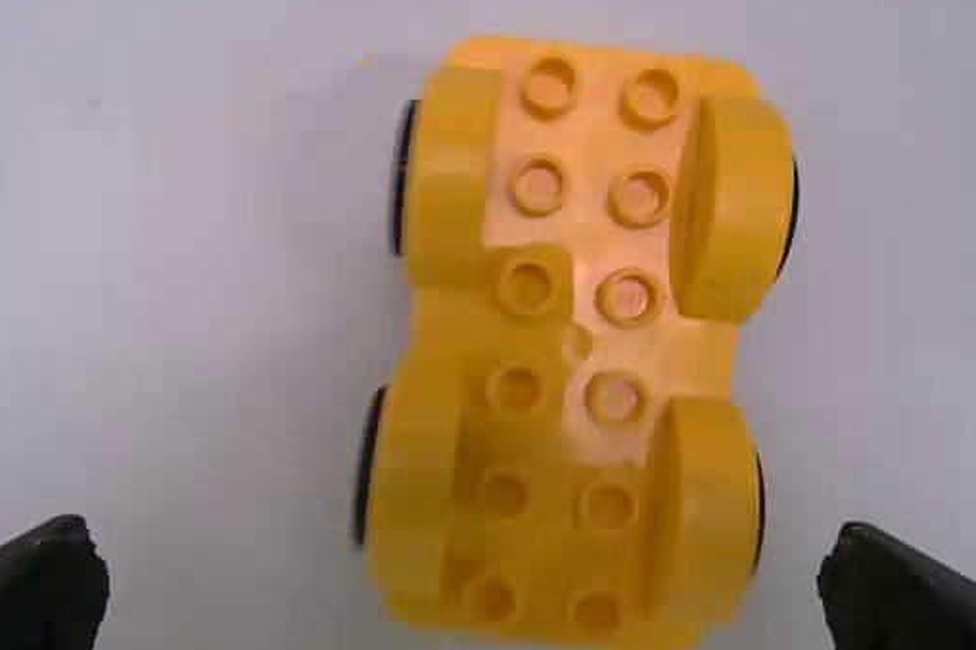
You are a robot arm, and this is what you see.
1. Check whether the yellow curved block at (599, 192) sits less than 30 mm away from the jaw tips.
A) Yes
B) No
B) No
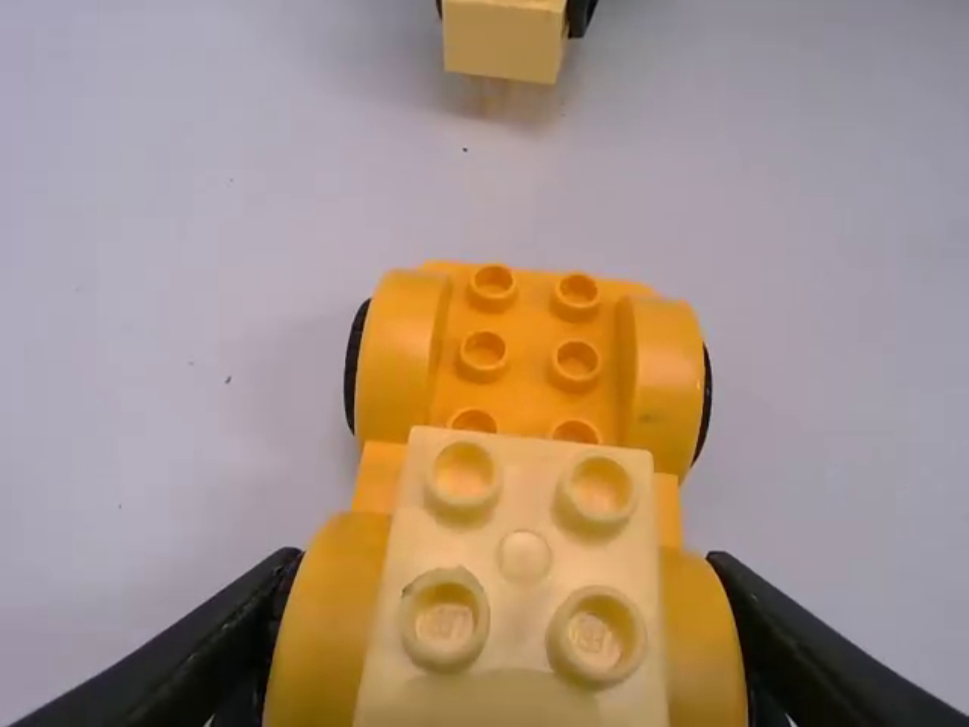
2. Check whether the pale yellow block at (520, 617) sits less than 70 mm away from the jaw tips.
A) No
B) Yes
B) Yes
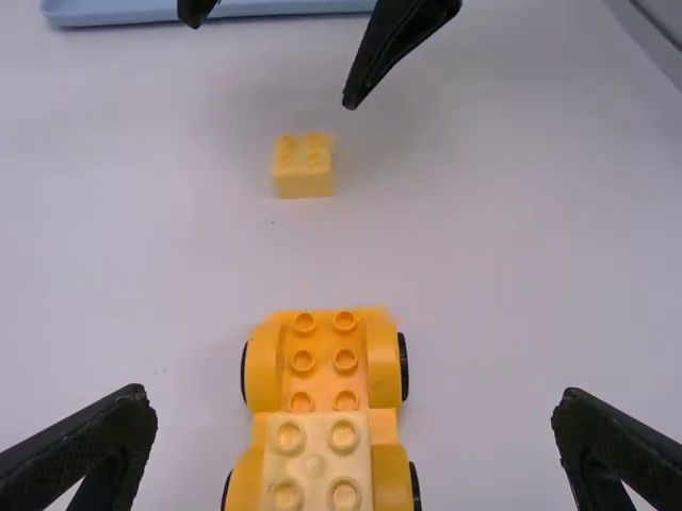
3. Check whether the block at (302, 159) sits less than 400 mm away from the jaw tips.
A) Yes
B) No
A) Yes
